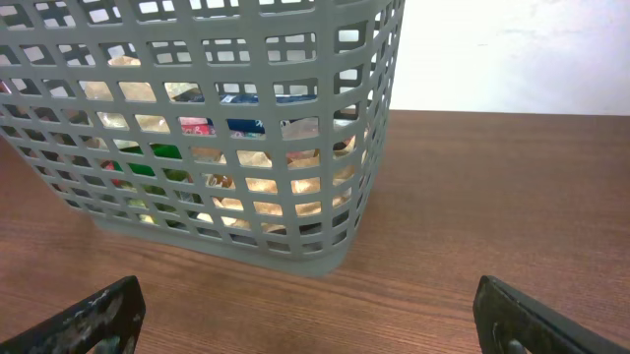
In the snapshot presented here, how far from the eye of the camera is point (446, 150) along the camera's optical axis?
1.524 ft

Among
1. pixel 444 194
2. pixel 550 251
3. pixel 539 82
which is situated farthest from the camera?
pixel 539 82

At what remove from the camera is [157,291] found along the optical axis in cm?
30.4

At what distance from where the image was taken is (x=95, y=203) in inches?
12.82

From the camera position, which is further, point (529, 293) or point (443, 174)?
point (443, 174)

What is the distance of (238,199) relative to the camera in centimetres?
24.4

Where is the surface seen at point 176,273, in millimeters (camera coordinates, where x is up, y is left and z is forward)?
(-99, 136, 320)

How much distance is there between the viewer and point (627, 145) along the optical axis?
1.434ft

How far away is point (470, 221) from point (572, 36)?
1.173 feet

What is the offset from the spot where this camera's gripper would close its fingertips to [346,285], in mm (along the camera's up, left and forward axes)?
(-66, -31, 196)

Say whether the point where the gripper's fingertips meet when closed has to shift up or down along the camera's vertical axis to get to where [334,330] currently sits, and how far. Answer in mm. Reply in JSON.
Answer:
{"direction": "down", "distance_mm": 90}

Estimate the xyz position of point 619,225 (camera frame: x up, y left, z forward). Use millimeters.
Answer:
(-50, -310, 319)

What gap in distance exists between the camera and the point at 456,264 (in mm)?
300

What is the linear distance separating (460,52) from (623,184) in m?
0.287

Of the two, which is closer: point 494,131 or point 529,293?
point 529,293

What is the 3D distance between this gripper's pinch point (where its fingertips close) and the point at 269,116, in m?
0.116

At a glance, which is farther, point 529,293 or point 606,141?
point 606,141

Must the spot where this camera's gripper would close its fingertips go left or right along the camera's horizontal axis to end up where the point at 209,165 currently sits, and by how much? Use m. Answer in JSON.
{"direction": "left", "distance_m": 0.073}

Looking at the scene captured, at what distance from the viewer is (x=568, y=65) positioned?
0.490 meters

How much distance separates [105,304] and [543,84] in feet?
2.086

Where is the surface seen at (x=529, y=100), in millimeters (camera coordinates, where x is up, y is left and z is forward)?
(126, -365, 533)

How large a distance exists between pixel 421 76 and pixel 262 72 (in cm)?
46.3

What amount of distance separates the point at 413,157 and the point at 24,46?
0.420 meters

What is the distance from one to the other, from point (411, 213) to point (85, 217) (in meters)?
0.411

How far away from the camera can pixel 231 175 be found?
0.226m

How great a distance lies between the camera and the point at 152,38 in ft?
0.558

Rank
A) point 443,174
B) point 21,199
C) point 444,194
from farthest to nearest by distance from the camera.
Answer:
point 21,199, point 443,174, point 444,194
